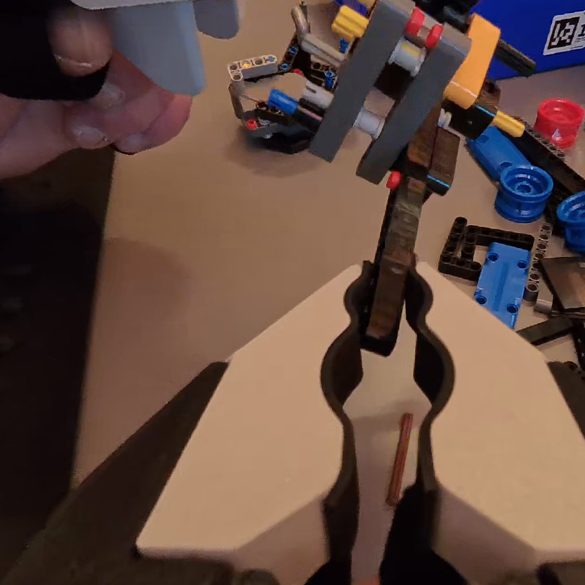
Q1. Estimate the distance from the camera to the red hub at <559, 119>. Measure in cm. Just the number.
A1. 31.9

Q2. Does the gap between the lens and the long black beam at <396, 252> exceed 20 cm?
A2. no

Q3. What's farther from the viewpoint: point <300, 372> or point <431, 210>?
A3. point <431, 210>

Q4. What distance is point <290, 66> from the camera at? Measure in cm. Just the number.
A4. 34.0

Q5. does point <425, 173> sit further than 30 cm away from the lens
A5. no

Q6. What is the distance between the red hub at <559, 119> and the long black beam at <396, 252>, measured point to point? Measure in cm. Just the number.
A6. 27.1

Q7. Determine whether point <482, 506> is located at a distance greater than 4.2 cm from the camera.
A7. yes

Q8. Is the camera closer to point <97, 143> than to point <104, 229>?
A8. yes

